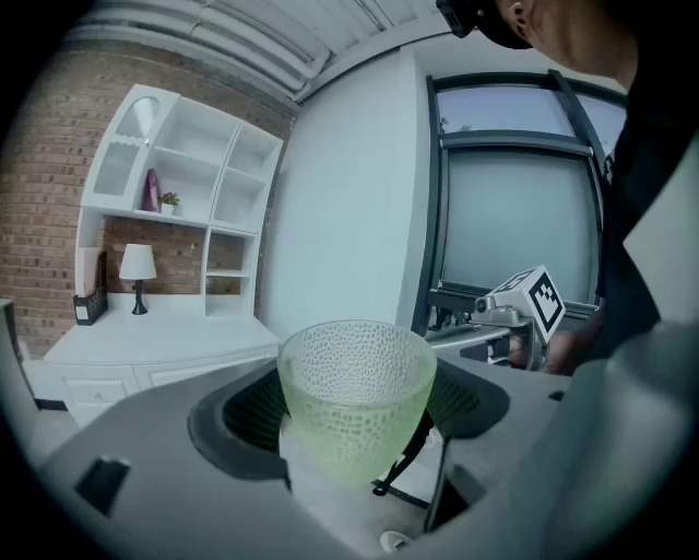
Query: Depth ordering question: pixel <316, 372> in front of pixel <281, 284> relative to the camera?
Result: yes
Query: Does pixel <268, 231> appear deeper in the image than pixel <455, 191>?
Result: yes
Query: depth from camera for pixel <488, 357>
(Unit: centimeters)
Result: 12.9 centimetres
